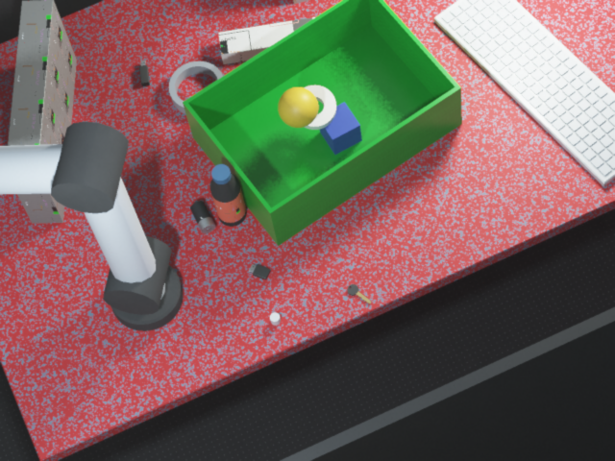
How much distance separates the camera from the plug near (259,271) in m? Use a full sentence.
The plug near (259,271) appears at a camera distance of 2.94 m.
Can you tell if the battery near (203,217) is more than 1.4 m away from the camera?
yes
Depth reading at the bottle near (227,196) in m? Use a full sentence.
The camera sees the bottle near (227,196) at a depth of 2.90 m.
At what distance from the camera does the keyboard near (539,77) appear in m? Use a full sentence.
The distance between the lens and the keyboard near (539,77) is 3.05 m.
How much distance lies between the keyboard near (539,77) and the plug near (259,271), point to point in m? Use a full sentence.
Between the keyboard near (539,77) and the plug near (259,271), the distance is 0.58 m.
